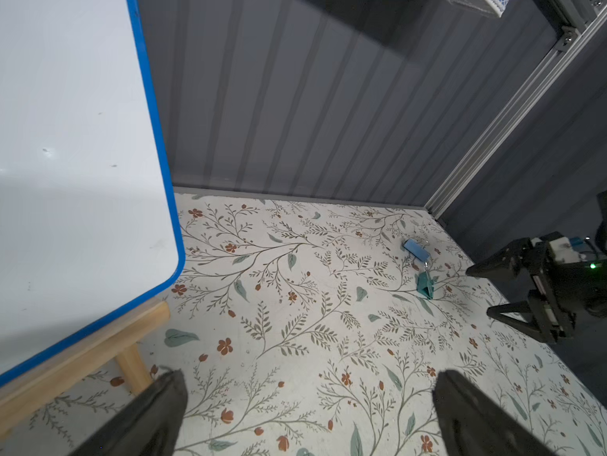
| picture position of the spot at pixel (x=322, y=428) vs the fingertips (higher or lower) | Lower. |
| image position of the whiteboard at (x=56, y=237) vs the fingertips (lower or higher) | Higher. |
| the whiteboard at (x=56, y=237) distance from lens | 141mm. |
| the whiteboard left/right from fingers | Left by 134mm. |
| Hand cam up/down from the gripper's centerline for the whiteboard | Up. |
